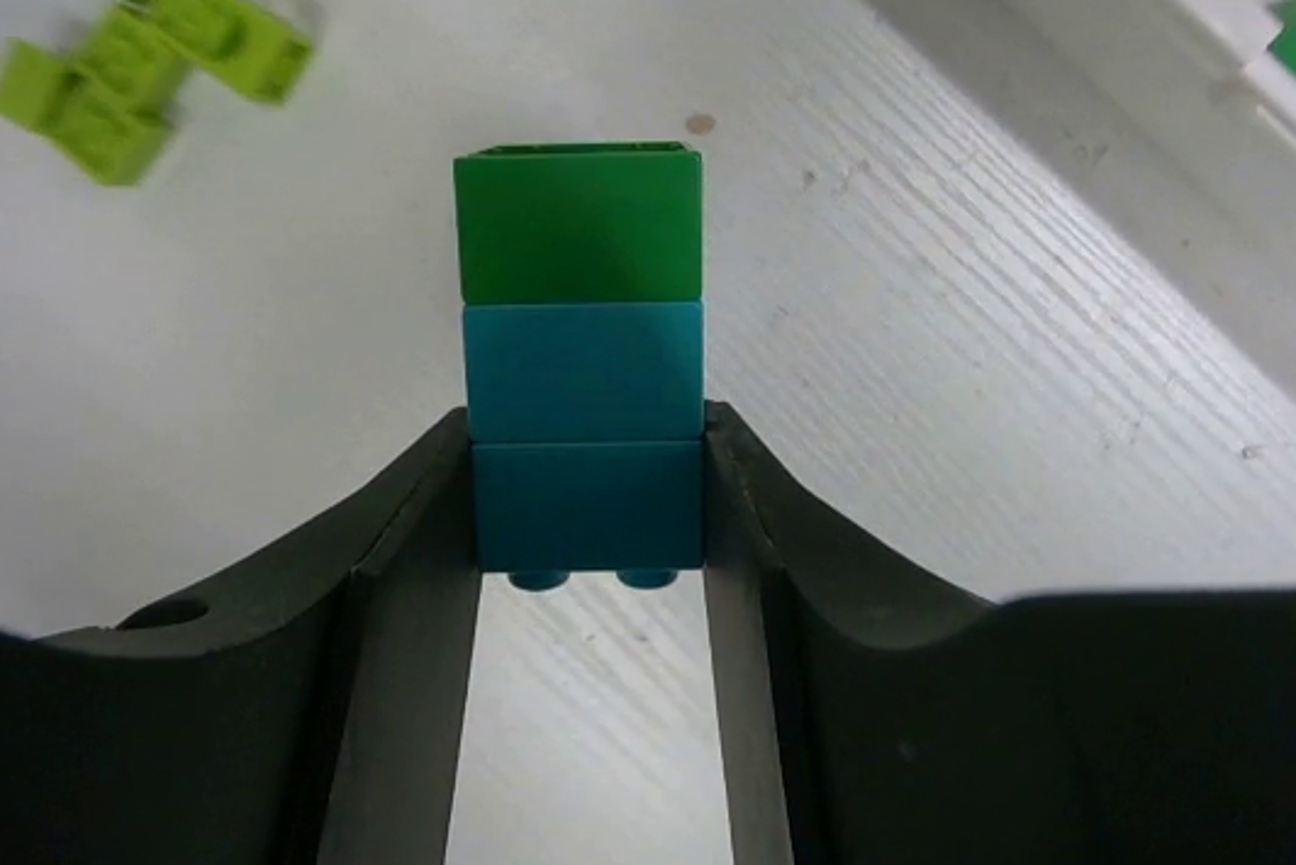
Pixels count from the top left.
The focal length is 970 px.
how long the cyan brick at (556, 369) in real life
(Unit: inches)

Around 1.2 inches long.

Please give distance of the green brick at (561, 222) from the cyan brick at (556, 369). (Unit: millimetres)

About 19 millimetres apart.

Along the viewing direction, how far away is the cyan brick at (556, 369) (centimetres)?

12.5 centimetres, roughly.

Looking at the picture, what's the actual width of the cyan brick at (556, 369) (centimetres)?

My estimate is 1.8 centimetres.

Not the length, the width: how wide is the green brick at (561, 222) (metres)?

Approximately 0.020 metres.

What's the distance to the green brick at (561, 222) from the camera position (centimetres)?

Looks like 12.2 centimetres.

